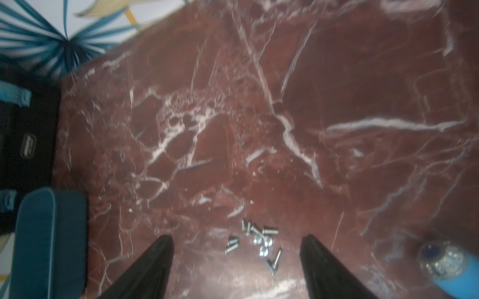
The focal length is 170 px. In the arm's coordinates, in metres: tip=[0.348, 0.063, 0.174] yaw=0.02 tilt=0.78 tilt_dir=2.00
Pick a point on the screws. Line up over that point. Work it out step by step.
Screws: pixel (256, 242)
Where the gripper would land: (278, 212)
Offset right in the image ≈ -0.034 m
Offset up in the image ≈ -0.040 m
Image right, in the arm's axes = (cos(yaw), sin(yaw)) = (cos(0.02), sin(0.02)) = (1.000, 0.020)
Image up, in the arm's axes = (-sin(yaw), cos(yaw)) = (-0.020, 1.000)
Move = offset right × image right + offset up × image up = -0.034 × (1.000, 0.020) + (-0.040) × (-0.020, 1.000) = (-0.033, -0.041) m
Target = tip + move = (0.348, 0.063) + (-0.033, -0.041) = (0.315, 0.022) m
Distance to move = √((-0.033)² + (-0.041)²) = 0.053 m
Lined up already (within 0.02 m)? 0.053 ≥ 0.02, so no
